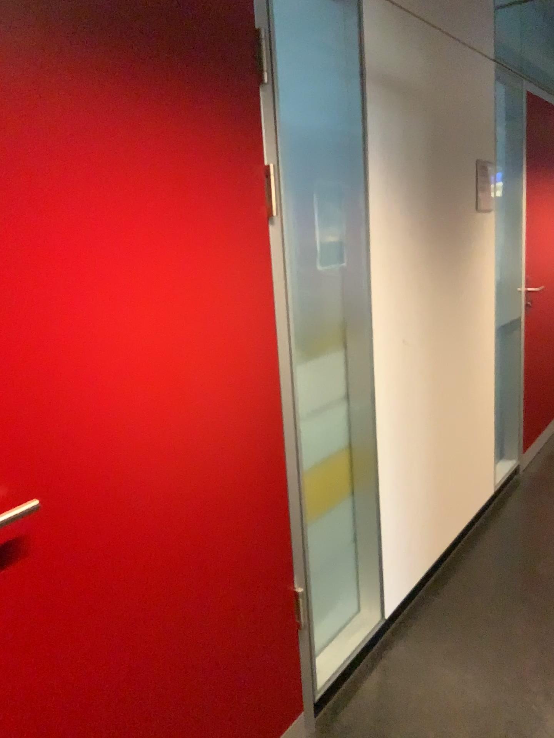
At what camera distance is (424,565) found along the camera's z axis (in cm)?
252

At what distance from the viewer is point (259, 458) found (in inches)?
62.1

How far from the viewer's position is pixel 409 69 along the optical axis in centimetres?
214

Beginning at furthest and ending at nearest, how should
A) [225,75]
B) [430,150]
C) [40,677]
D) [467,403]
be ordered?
[467,403]
[430,150]
[225,75]
[40,677]

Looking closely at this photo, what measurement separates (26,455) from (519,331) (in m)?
3.02

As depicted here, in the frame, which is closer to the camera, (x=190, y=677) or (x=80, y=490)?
(x=80, y=490)

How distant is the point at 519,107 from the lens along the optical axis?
3.21 metres

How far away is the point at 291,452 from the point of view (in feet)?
5.57

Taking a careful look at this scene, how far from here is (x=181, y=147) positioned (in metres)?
1.28

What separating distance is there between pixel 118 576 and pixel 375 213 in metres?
1.34

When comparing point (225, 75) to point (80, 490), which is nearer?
point (80, 490)

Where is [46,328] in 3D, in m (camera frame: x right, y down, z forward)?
(-0.39, -0.05, 1.05)

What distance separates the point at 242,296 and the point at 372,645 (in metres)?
1.43

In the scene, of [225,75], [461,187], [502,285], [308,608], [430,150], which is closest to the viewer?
[225,75]

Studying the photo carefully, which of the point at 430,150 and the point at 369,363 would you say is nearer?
the point at 369,363

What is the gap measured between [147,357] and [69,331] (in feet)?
0.63

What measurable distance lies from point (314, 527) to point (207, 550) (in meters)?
0.63

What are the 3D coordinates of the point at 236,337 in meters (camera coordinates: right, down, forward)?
(-0.09, -0.06, 1.47)

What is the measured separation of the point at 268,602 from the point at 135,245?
1.01 meters

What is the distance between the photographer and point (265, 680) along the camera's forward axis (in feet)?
5.43

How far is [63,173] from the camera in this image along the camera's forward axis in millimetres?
1060

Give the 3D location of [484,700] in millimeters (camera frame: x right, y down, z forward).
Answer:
(644, 1048, 1911)

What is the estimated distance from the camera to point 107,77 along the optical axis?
1114mm
